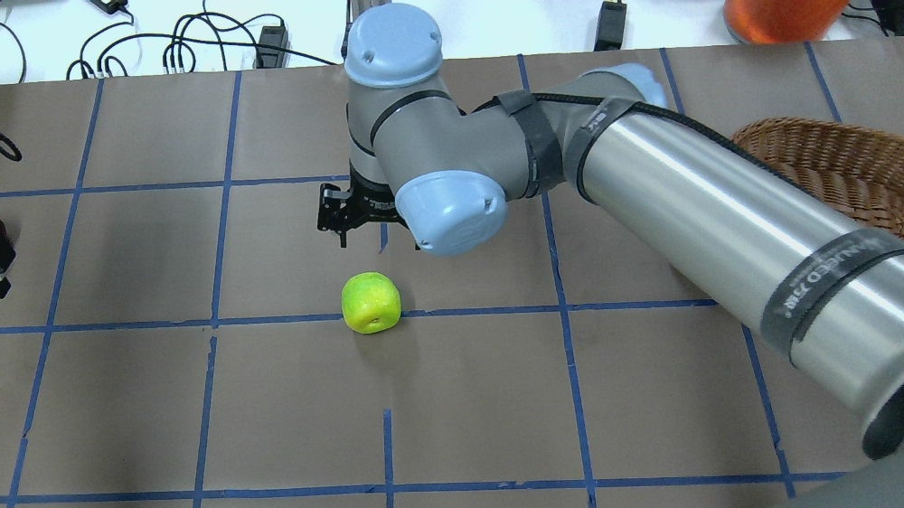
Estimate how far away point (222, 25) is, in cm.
123.5
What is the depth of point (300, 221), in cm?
95.3
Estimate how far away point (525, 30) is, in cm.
120.3
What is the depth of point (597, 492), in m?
0.771
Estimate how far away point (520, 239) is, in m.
0.921
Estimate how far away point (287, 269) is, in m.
0.919
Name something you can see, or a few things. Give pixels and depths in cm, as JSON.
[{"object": "black cables bundle", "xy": [177, 45], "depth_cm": 118.9}, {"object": "orange bucket", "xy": [771, 22], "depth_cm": 108.8}]
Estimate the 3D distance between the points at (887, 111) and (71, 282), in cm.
128.0
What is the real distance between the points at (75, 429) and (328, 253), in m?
0.421
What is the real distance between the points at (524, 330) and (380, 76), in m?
0.472
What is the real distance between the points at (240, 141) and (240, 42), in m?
0.309
